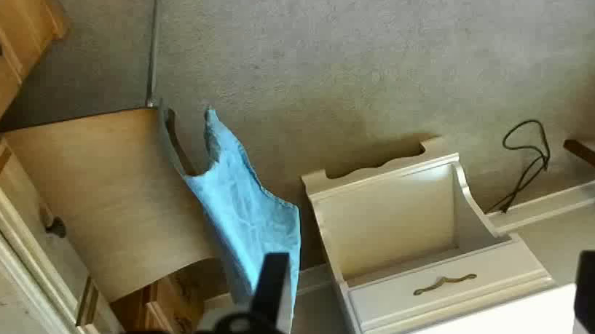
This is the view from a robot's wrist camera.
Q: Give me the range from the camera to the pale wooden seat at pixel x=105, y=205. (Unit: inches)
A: The pale wooden seat at pixel x=105, y=205 sits about 41.8 in away.
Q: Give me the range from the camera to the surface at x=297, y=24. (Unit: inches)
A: The surface at x=297, y=24 sits about 53.0 in away.
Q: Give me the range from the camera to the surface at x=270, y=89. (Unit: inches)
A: The surface at x=270, y=89 sits about 55.8 in away.
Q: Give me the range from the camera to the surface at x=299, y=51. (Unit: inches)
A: The surface at x=299, y=51 sits about 54.3 in away.
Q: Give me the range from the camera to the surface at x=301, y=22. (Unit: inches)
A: The surface at x=301, y=22 sits about 52.9 in away.
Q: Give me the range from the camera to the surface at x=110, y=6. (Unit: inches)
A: The surface at x=110, y=6 sits about 49.7 in away.
